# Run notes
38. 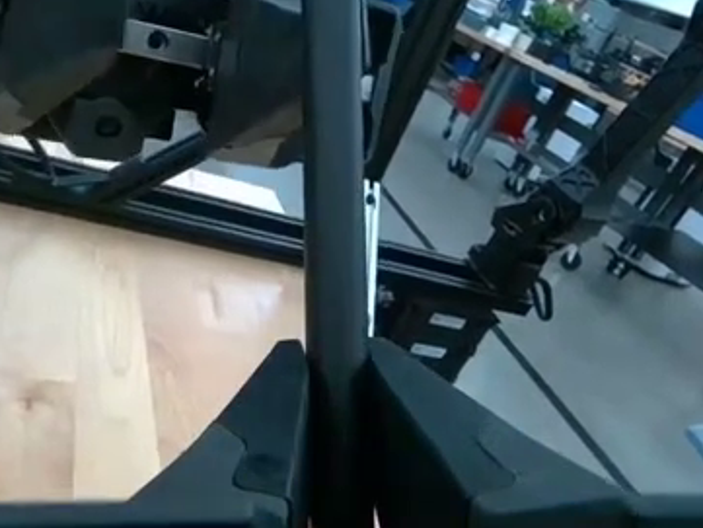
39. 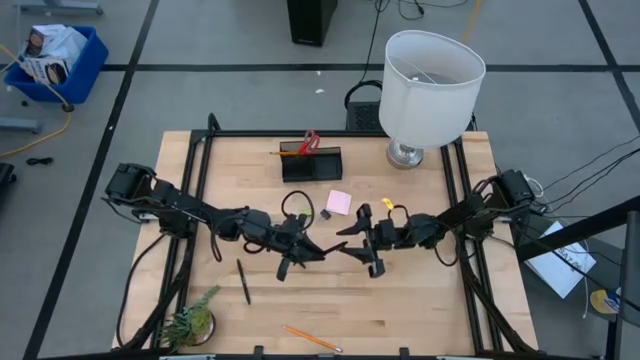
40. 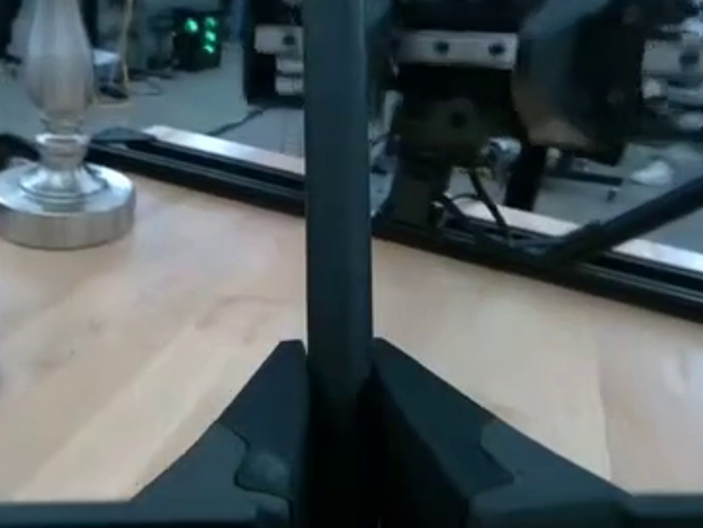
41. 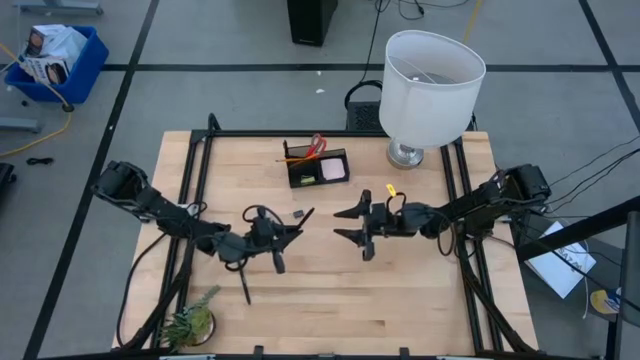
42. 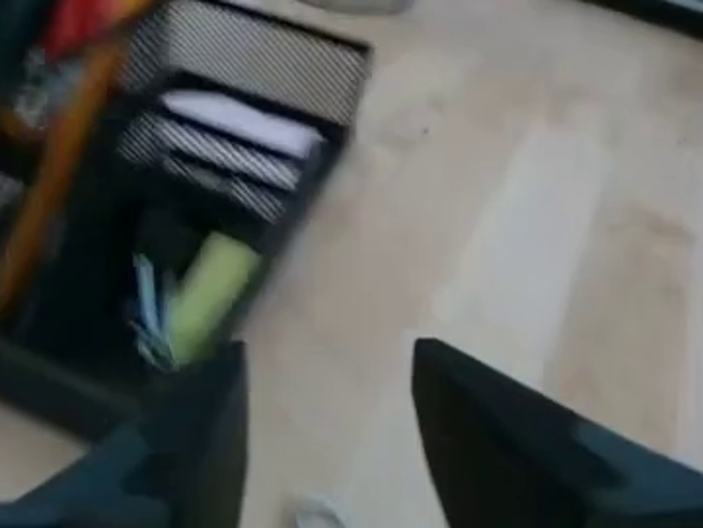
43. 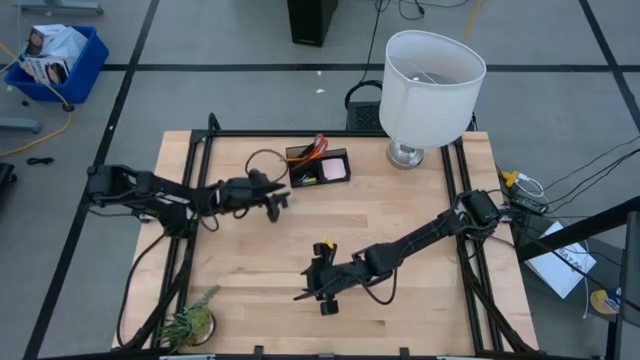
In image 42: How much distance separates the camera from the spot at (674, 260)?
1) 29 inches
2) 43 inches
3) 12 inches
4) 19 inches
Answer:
3
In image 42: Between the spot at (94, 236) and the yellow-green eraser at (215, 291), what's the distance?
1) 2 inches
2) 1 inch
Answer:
1
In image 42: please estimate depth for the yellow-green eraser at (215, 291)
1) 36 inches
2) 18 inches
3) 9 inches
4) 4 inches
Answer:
3
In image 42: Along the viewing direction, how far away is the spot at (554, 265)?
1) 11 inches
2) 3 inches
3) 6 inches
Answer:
1
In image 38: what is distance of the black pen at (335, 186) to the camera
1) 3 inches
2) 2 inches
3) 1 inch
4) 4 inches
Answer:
4
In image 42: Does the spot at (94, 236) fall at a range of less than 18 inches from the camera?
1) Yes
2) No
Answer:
1
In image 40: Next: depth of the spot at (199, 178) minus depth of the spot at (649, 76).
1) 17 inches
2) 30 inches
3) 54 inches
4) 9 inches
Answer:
1
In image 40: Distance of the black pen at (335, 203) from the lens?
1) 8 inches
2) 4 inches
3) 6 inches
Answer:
2
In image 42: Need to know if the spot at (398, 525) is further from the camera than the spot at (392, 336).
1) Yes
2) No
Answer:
2
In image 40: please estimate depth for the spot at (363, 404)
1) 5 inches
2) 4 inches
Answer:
2
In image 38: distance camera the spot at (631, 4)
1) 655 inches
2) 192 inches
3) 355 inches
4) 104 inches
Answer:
2
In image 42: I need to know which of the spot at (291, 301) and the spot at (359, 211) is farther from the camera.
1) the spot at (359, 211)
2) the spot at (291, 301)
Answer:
1
